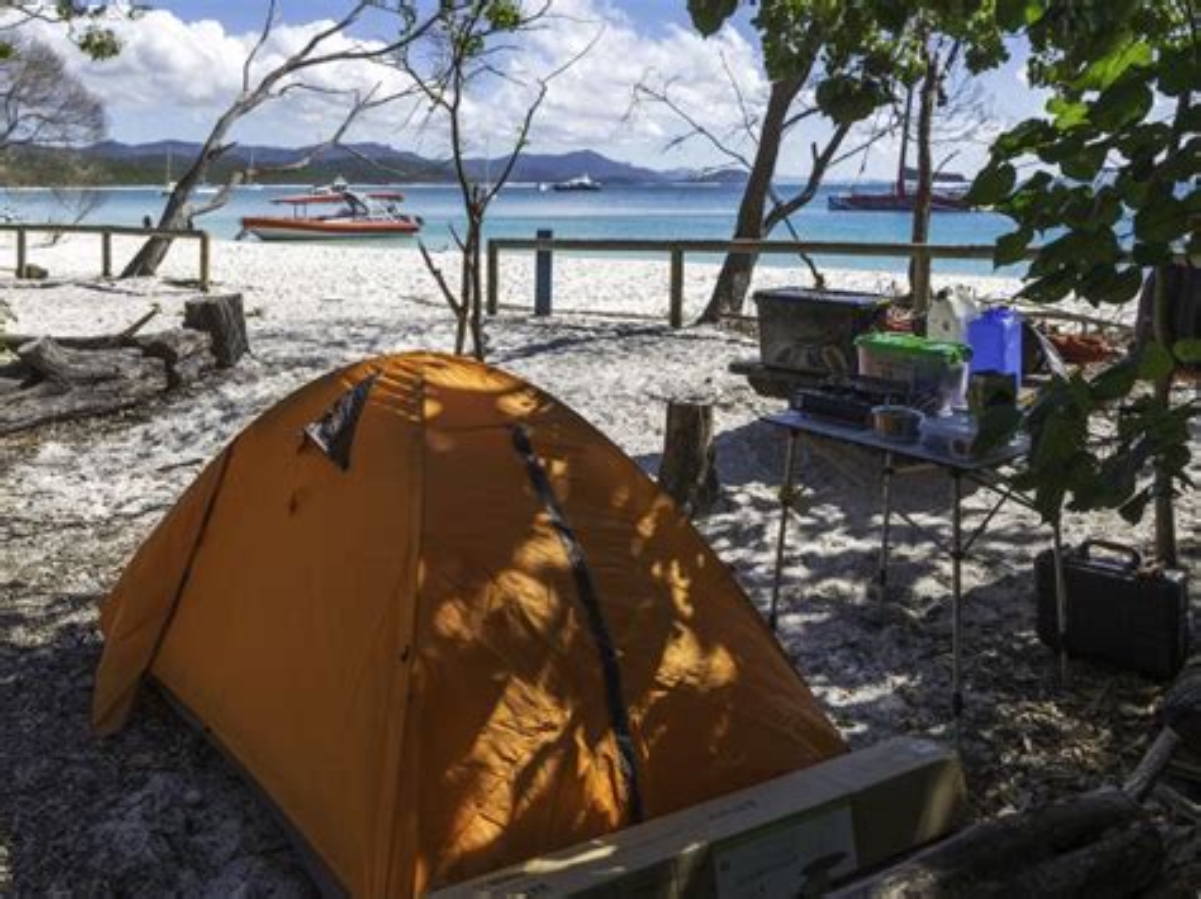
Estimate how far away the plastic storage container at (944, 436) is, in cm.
410.7
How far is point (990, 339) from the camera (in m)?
6.008
